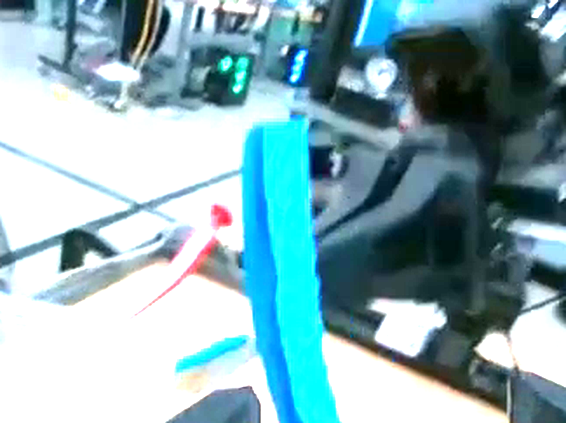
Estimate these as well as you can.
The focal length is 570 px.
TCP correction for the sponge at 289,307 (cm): left: 2.0 / up: 0.1
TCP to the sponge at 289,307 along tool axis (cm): 4.4
